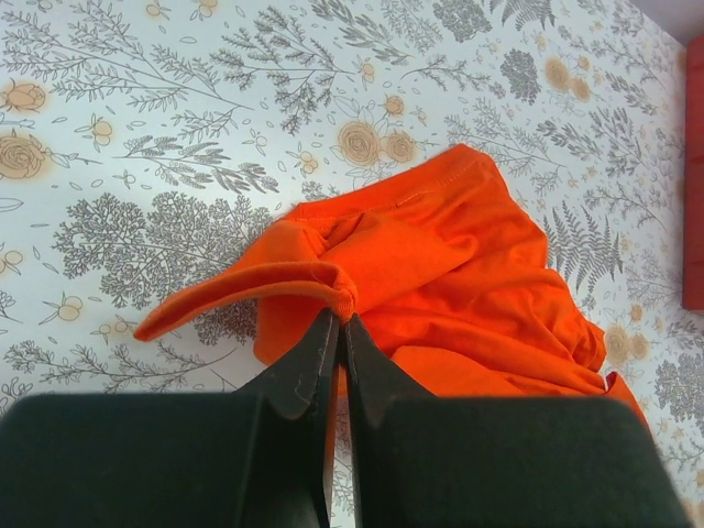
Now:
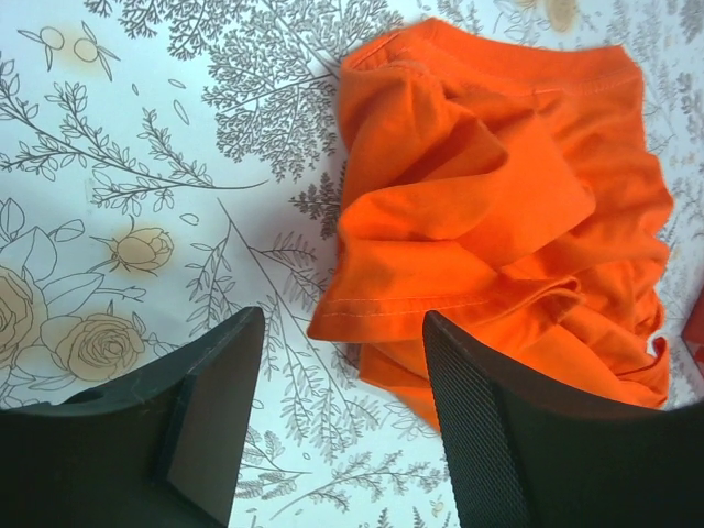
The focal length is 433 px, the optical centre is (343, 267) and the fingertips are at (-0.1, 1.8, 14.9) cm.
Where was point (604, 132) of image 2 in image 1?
[470, 199]
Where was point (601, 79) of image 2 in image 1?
[451, 171]
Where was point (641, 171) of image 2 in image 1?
[508, 218]
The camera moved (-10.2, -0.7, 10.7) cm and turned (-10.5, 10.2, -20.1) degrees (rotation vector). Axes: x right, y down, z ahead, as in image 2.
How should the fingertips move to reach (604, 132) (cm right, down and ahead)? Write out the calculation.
Match in image 1: (470, 199)
Lens distortion: small
Corrected for the turn = (470, 199) rotated by (10.5, -10.2, 20.1) degrees = (423, 156)
Disparity in x = 423 - 604 = -181 px
Pixels from centre = 423 - 343 = 80 px
Depth = (focal length · move right - pixels from centre · move ahead) / disparity = (433 · (-10.2) - 80 · 10.7) / (-181) = (-4416.6 - 856) / (-181) = -5272.6 / (-181) = 29.1 cm
Right of the camera ≈ 17.8 cm
Down from the camera ≈ -9.3 cm
Offset = (right, down, depth) - fingertips = (17.8, -9.3, 29.1) - (-0.1, 1.8, 14.9) = (17.9, -11.1, 14.2) cm
Would closing now pinch that exact spot? no
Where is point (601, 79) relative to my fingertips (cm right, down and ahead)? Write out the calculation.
Match in image 1: (451, 171)
Lens distortion: small
Corrected for the turn = (451, 171) rotated by (10.5, -10.2, 20.1) degrees = (417, 121)
Disparity in x = 417 - 601 = -184 px
Pixels from centre = 417 - 343 = 74 px
Depth = (focal length · move right - pixels from centre · move ahead) / disparity = (433 · (-10.2) - 74 · 10.7) / (-184) = (-4416.6 - 791.8) / (-184) = -5208.4 / (-184) = 28.3 cm
Right of the camera ≈ 17.1 cm
Down from the camera ≈ -12.5 cm
Offset = (right, down, depth) - fingertips = (17.1, -12.5, 28.3) - (-0.1, 1.8, 14.9) = (17.2, -14.3, 13.4) cm
Would closing now pinch that exact spot? no
